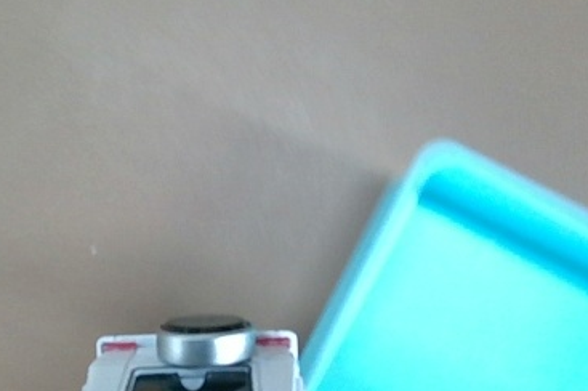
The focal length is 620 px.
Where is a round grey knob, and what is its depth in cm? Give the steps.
Pixel: (191, 342)
Edges: (157, 340), (255, 340)
Size in the image = 255 - 157 = 98 px
Actual size ≈ 2.2 cm
Depth = focal length × actual size / size in the image = 620 × 2.2 / 98 = 13.9 cm
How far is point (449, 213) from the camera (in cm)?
38.8
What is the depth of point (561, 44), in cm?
37.9
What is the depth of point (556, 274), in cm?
39.1
